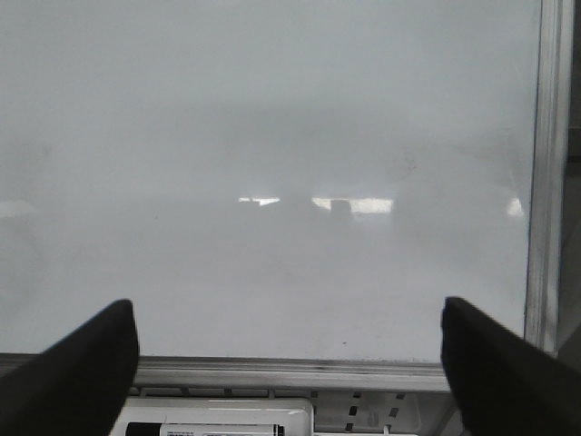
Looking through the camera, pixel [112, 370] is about 9.7cm away.
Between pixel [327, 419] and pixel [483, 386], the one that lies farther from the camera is pixel [327, 419].
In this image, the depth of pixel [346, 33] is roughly 27.8cm.
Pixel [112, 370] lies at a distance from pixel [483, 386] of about 7.8cm.
